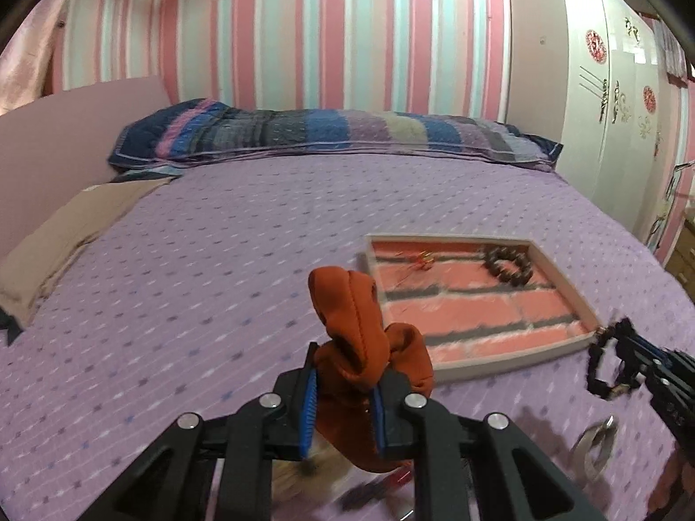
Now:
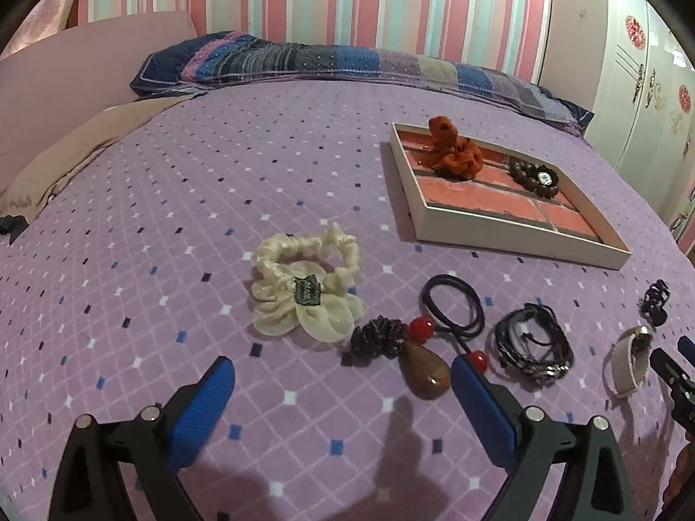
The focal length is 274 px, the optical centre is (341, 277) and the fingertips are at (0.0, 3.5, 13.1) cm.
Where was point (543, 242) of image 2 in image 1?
[514, 361]
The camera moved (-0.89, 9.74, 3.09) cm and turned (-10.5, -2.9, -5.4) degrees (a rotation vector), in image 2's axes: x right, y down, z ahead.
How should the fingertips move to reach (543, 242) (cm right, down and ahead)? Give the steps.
Match in image 1: (514, 361)
Lens distortion: too large to triangulate
Estimated depth ≈ 21.3 cm
Right of the camera ≈ 19.8 cm
Down from the camera ≈ -3.5 cm
Offset = (right, down, depth) - fingertips = (19.8, -3.5, 21.3) - (0.0, 3.5, 13.1) = (19.8, -7.0, 8.2) cm
Is that point where the fingertips would close? no
